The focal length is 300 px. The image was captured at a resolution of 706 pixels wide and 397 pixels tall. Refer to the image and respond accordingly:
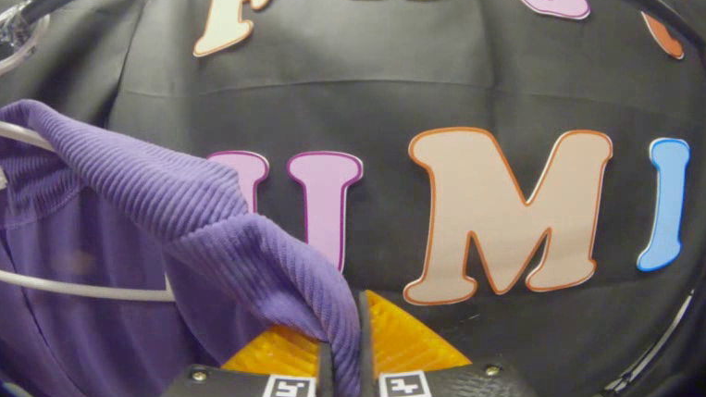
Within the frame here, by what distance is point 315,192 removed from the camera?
0.46 meters

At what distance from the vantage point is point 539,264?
15.80 inches

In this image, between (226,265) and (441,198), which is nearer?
(226,265)

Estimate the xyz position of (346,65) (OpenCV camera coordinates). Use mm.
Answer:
(-9, -248, 440)

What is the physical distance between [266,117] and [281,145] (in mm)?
67

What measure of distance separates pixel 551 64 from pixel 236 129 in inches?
23.42

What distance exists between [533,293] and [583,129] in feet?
1.05

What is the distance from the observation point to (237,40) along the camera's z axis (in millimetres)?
488

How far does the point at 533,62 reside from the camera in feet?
1.29

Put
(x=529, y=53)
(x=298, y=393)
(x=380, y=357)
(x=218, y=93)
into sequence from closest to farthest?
(x=298, y=393), (x=380, y=357), (x=529, y=53), (x=218, y=93)

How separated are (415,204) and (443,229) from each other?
2.27 inches

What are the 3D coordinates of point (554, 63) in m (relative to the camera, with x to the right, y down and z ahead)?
(0.369, -0.262, 0.386)

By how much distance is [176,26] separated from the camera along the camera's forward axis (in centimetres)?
53.5

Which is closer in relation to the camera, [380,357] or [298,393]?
[298,393]

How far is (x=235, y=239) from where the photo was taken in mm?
108

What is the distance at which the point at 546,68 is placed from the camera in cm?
38.8

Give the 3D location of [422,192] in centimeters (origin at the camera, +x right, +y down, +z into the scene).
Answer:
(10.0, -0.8, 41.6)

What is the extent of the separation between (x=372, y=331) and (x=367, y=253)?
34.2 centimetres

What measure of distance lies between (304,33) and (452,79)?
285 millimetres

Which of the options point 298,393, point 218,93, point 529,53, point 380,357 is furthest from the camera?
point 218,93

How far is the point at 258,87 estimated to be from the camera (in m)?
0.48

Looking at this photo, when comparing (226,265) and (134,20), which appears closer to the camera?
(226,265)

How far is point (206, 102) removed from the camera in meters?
0.51
